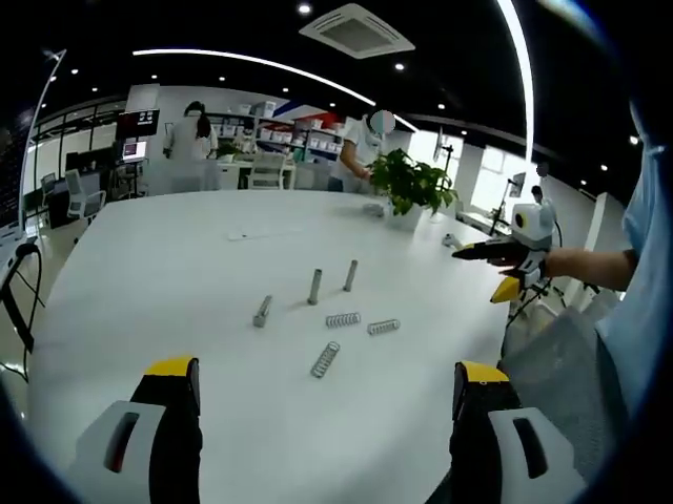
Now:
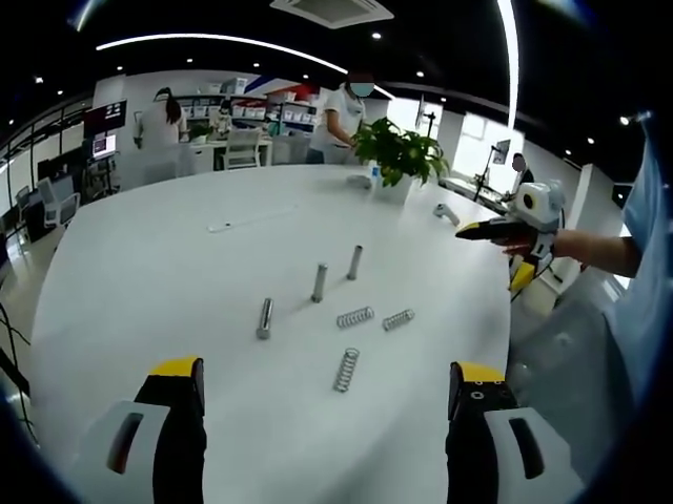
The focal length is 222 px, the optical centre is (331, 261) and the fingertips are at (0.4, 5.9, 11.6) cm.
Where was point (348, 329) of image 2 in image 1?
[335, 328]
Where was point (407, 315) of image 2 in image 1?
[393, 324]
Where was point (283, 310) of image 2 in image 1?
[280, 306]
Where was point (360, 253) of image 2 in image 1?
[355, 267]
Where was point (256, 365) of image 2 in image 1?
[247, 349]
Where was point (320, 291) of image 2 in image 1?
[315, 294]
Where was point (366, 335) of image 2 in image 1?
[351, 335]
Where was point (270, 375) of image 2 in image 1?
[258, 355]
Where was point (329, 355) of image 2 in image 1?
[313, 346]
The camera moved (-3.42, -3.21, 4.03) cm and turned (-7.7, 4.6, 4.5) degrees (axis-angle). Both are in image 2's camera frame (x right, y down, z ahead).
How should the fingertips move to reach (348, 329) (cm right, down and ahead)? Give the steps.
Match in image 1: (335, 328)
Lens distortion: small
With the camera's turn undone = (335, 328) rotated by (7.7, -4.6, -4.5) degrees = (321, 297)
Shift in y = 297 - 329 = -32 px
Pixels from centre = 297 - 261 = 36 px
Depth = (focal length × move down - pixels from centre × move ahead) / shift = (222 × (-3.21) - 36 × 4.03) / (-32) = (-712.62 - 145.08) / (-32) = -857.7 / (-32) = 26.8 cm
Right of the camera ≈ 2.2 cm
Down from the camera ≈ 8.5 cm
From the fingertips = (right, down, depth) - fingertips = (2.2, 8.5, 26.8) - (0.4, 5.9, 11.6) = (1.8, 2.6, 15.2) cm
Between the fingers? no
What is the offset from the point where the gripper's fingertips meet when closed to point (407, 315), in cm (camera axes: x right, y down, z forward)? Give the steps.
Match in image 1: (393, 324)
Lens distortion: small
With the camera's turn undone = (393, 324) rotated by (7.7, -4.6, -4.5) degrees = (376, 288)
Shift in x = 376 - 407 = -31 px
Pixels from centre = 376 - 331 = 45 px
Depth = (focal length × move right - pixels from centre × move ahead) / shift = (222 × (-3.42) - 45 × 4.03) / (-31) = (-759.24 - 181.35) / (-31) = -940.59 / (-31) = 30.3 cm
Right of the camera ≈ 11.1 cm
Down from the camera ≈ 7.9 cm
From the fingertips = (right, down, depth) - fingertips = (11.1, 7.9, 30.3) - (0.4, 5.9, 11.6) = (10.7, 2.0, 18.7) cm
Between the fingers? no
